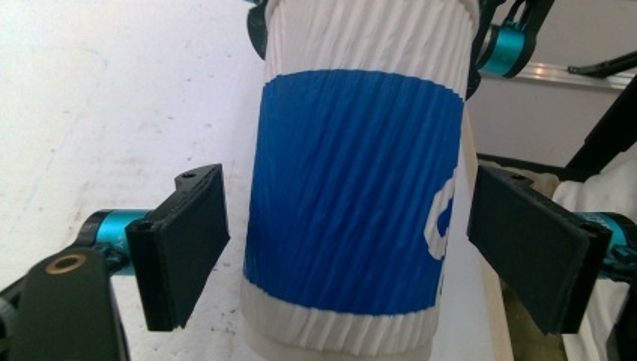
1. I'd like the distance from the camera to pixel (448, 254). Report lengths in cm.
20.0
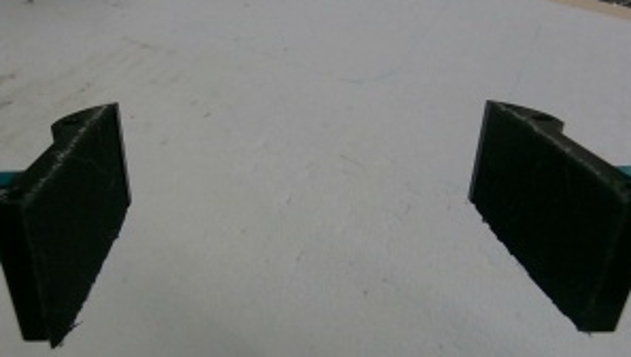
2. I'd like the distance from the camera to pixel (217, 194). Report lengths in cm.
22.8
